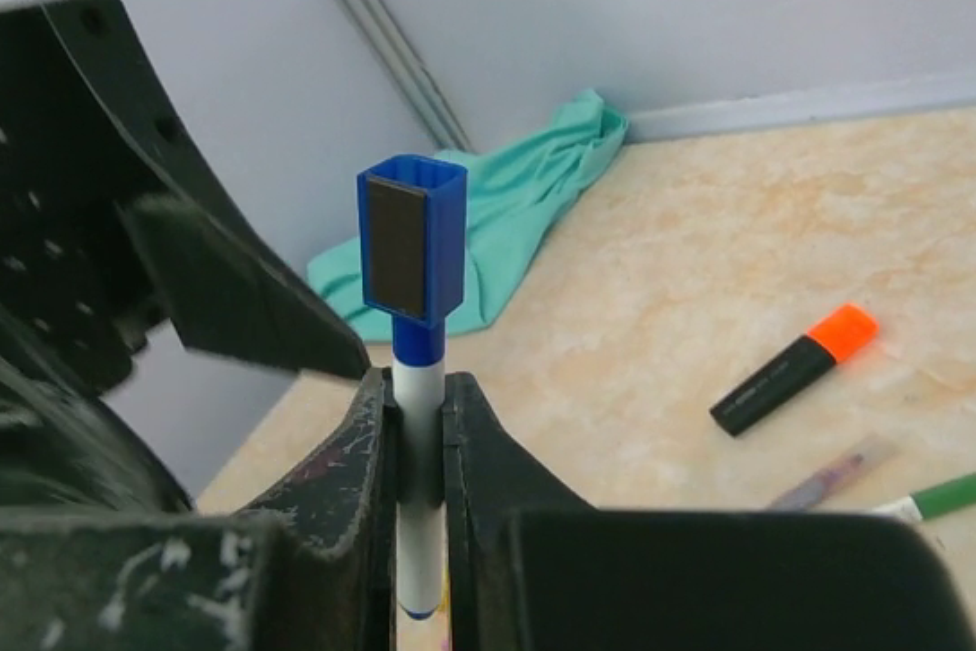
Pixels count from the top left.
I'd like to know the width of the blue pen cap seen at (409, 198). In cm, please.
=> ~1.6 centimeters
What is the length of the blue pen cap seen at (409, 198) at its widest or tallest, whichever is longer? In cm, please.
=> ~2.6 centimeters
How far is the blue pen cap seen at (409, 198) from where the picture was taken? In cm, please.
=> ~10.2 centimeters
